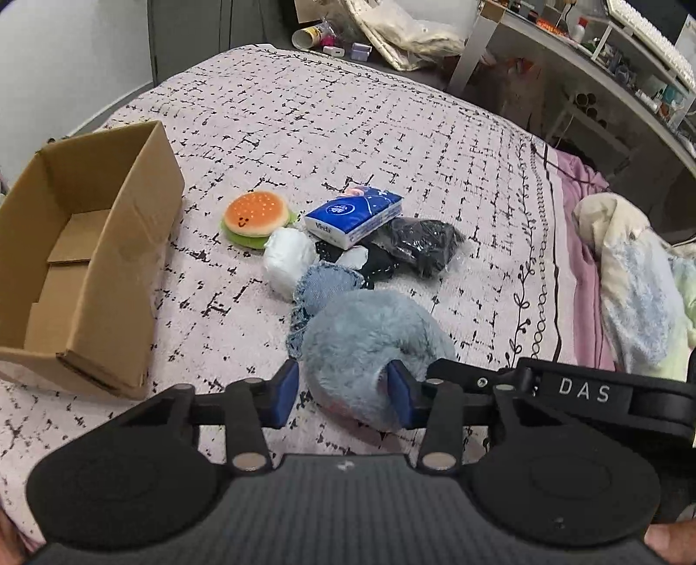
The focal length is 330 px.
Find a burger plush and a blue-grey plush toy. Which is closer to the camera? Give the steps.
Burger plush: at (255, 214), depth ≈ 25.1 cm
Blue-grey plush toy: at (363, 330), depth ≈ 14.9 cm
Depths: 14.9 < 25.1
Closer: blue-grey plush toy
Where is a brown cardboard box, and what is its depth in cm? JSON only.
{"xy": [88, 216], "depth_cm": 25.4}
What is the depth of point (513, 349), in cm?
25.0
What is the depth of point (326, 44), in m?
0.666
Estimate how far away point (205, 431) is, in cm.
18.1
